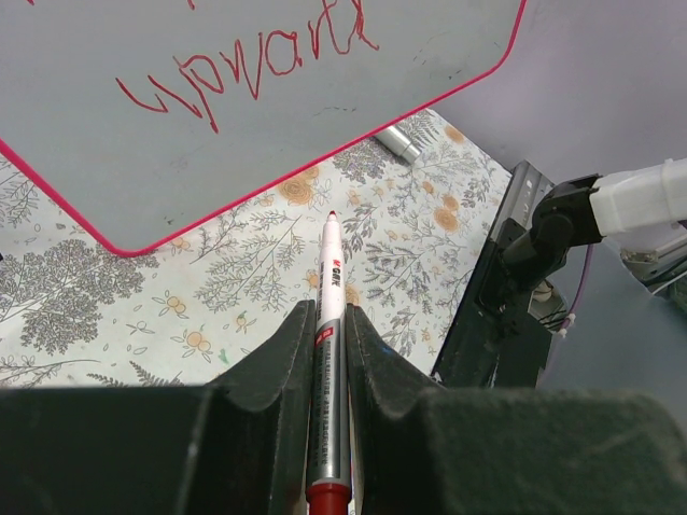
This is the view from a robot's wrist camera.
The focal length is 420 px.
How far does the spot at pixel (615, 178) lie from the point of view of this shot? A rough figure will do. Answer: Approximately 46 centimetres.
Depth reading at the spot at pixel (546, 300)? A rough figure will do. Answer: Approximately 59 centimetres.
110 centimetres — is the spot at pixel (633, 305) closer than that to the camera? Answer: Yes.
